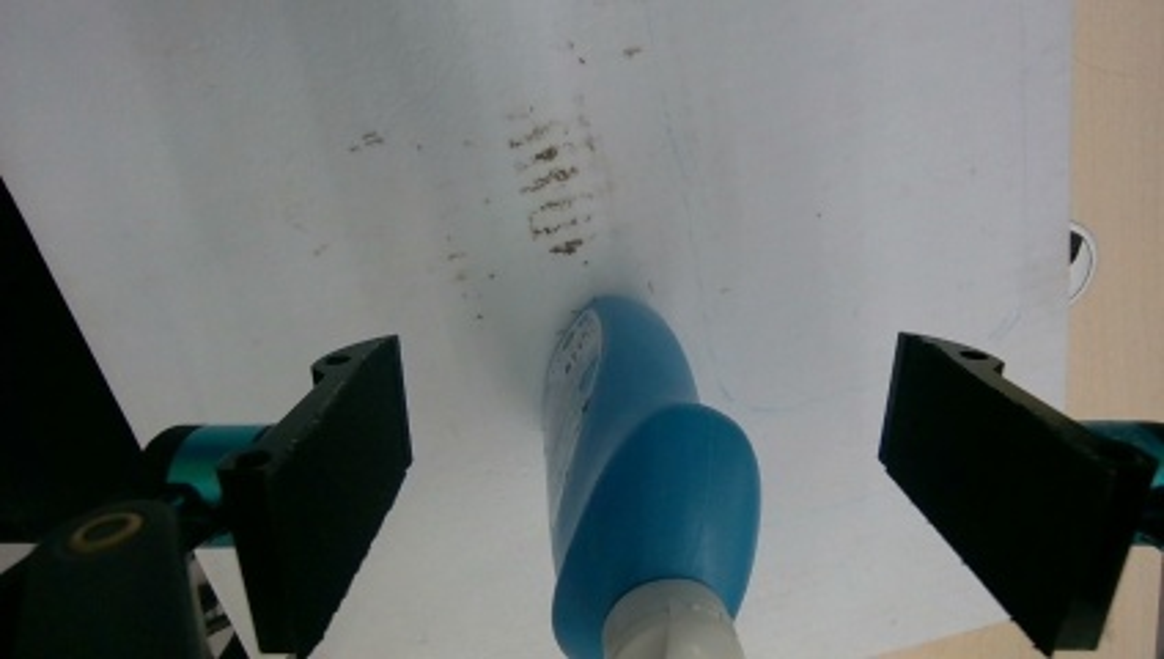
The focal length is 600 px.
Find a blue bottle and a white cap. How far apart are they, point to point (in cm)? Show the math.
Blue bottle: pixel (652, 473), depth ≈ 15.7 cm
White cap: pixel (668, 621), depth ≈ 13.5 cm
Offset across the image ≈ 2.8 cm
Depth offset = 15.7 − 13.5 = 2.2 cm
Distance = √(offset across the image² + depth offset²) = √(2.8² + 2.2²) = 3.6 cm
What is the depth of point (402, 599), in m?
0.344
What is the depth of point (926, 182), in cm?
30.2
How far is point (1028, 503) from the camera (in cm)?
7.3
